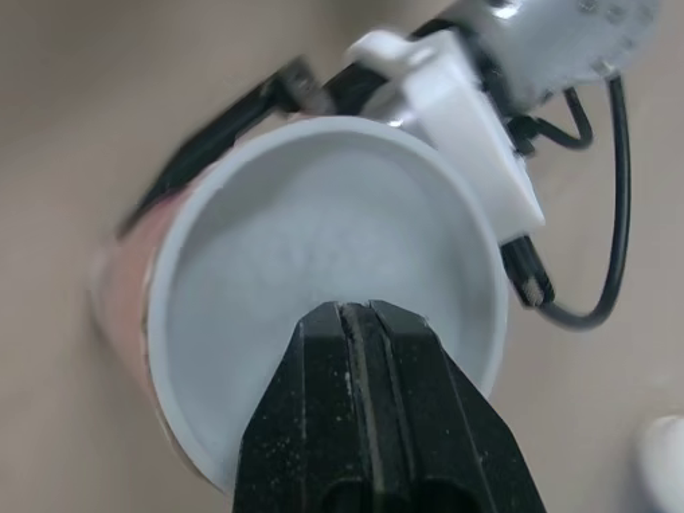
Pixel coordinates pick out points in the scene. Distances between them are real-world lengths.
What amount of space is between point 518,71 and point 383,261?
0.342ft

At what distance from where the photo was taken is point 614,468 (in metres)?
0.337

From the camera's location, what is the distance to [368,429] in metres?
0.063

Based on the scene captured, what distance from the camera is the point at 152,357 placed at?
2.99 inches

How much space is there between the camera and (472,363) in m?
0.107

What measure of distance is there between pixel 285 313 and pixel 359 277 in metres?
0.017

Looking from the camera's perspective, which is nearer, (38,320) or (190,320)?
(190,320)

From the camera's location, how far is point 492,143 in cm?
11.3

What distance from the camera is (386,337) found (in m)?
0.080

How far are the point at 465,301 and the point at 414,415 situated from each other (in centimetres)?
5.1

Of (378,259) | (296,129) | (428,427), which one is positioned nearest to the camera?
(428,427)

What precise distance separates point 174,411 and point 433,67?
0.282ft

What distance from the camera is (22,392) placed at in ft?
0.587

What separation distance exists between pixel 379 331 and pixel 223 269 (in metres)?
0.032

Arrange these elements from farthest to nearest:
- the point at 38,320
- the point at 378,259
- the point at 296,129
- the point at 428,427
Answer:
1. the point at 38,320
2. the point at 378,259
3. the point at 296,129
4. the point at 428,427

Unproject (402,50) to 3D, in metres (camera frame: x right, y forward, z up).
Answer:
(0.018, 0.159, 0.061)

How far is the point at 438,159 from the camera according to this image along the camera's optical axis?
10.1 cm

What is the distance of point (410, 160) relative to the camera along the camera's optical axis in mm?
101

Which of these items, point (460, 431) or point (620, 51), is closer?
point (460, 431)

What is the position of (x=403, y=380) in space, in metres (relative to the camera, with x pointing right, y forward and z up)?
(0.008, 0.068, -0.016)

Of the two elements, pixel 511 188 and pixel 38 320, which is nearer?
pixel 511 188

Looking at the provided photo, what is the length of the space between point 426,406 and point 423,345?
0.044ft

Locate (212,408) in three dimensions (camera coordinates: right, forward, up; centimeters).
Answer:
(-2.3, 9.0, -2.7)
